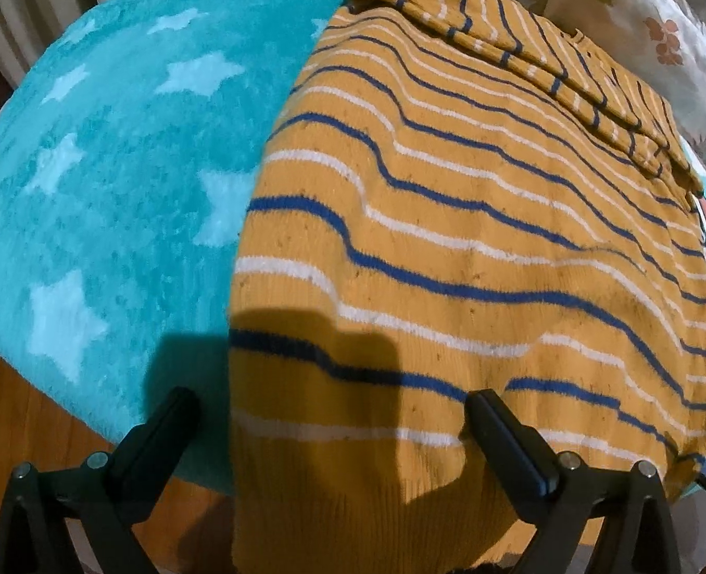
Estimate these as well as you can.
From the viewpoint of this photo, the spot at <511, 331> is 4.4 inches away.
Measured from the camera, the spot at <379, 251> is 4.6 inches away.
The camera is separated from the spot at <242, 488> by 3.0 inches.
